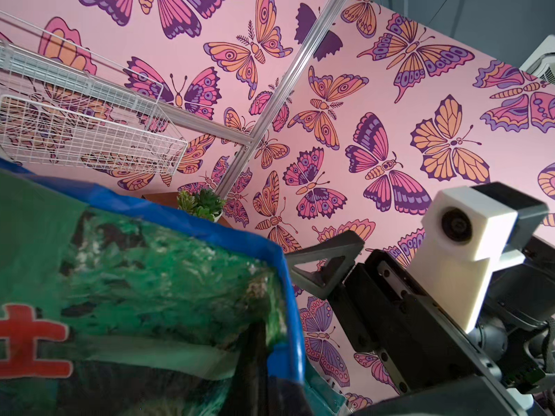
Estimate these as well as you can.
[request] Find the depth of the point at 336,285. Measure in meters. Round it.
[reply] 0.21 metres
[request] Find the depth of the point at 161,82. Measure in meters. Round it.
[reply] 0.53 metres
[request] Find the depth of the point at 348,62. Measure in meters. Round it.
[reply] 0.72 metres
